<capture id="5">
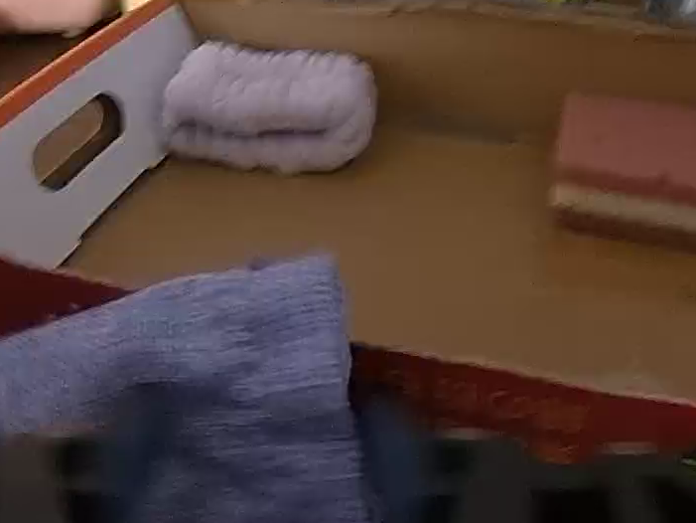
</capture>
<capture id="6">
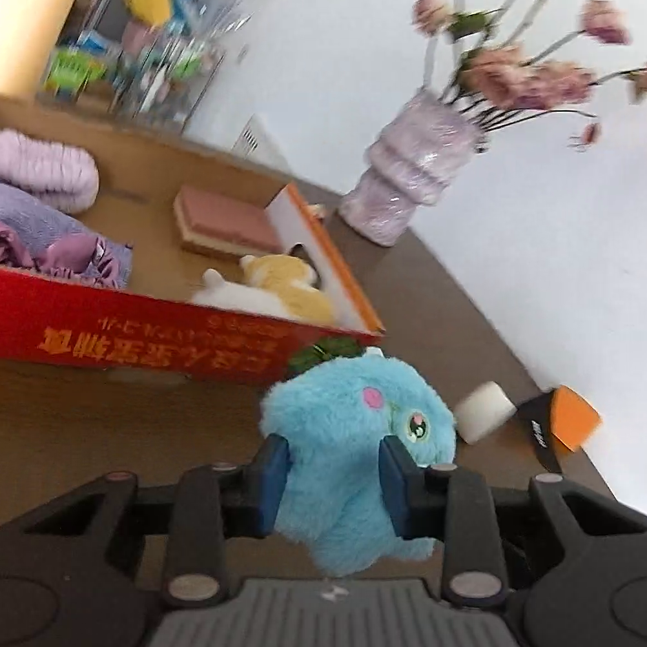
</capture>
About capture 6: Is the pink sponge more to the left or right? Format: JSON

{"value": "left"}

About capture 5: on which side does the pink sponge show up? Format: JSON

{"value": "right"}

